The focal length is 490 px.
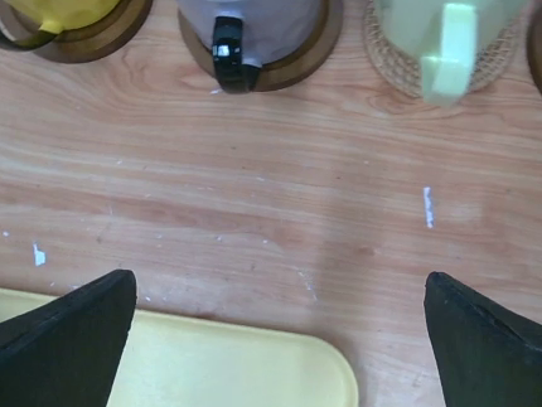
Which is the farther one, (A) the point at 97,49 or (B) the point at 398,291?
(A) the point at 97,49

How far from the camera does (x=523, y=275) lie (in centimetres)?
28.8

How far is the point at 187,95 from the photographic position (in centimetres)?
33.3

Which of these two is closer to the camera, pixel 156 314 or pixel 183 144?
pixel 156 314

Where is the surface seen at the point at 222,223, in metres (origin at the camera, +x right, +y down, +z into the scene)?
(-0.031, 0.013, 0.316)

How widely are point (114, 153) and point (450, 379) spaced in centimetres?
27.0

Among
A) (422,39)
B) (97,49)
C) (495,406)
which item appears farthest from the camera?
(97,49)

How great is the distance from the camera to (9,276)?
0.327 m

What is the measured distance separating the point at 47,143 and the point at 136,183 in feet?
0.229

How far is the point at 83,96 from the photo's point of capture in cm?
34.2

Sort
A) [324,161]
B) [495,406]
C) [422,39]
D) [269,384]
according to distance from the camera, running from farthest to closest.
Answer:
[324,161], [269,384], [422,39], [495,406]

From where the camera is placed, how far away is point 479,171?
0.990 ft

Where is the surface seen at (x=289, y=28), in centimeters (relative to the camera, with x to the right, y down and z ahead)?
(1.1, -10.0, 28.3)

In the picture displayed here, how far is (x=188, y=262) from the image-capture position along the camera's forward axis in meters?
0.314

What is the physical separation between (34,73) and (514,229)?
0.336m

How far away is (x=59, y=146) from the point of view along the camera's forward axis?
338mm

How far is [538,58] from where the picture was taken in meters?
0.300

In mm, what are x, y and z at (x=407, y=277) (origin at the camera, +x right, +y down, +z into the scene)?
(84, 46, 296)

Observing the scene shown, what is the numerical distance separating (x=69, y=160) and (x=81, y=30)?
0.087m

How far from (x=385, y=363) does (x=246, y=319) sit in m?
0.089

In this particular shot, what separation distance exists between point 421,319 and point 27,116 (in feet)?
0.962

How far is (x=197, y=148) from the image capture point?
1.071 ft

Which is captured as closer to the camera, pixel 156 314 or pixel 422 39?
pixel 422 39
